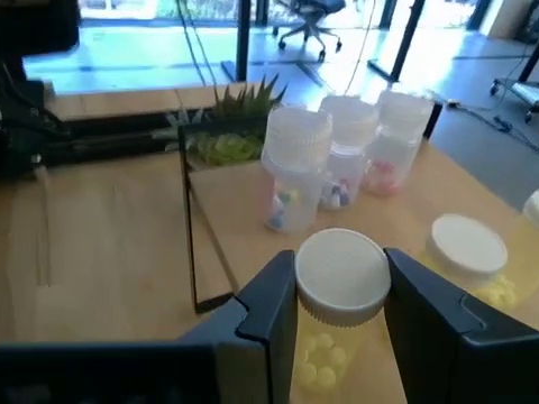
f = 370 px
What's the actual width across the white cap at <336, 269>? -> 23 millimetres
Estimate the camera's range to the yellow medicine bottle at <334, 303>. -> 85 millimetres
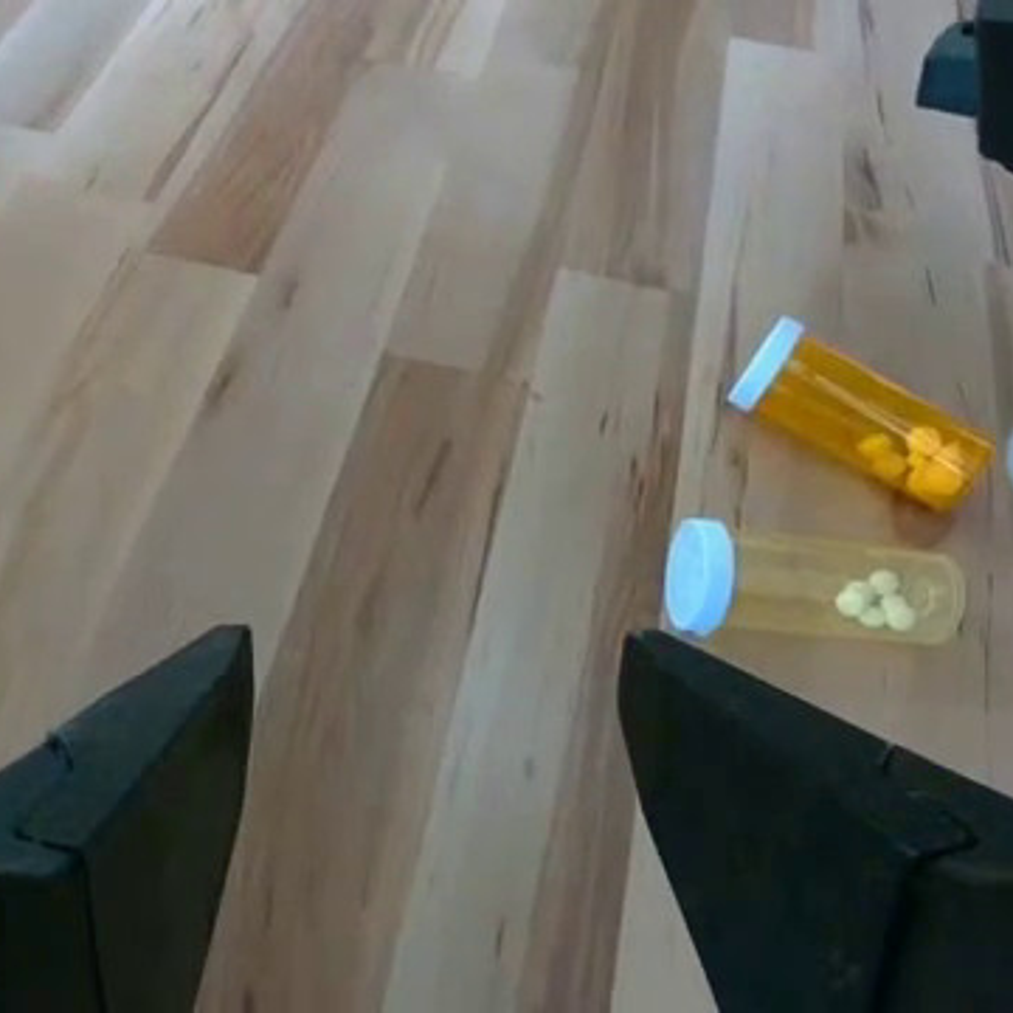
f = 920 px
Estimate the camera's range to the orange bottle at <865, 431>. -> 240 millimetres
